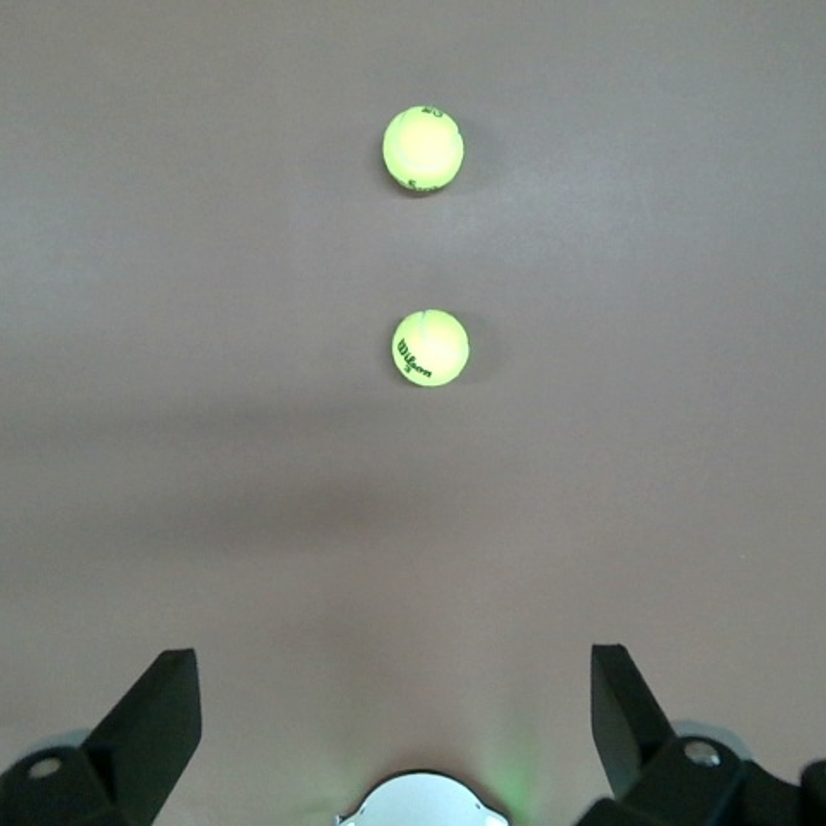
will need to grip the tennis ball at (422, 145), how wide is it
Tell me briefly.
=> 0.065 m
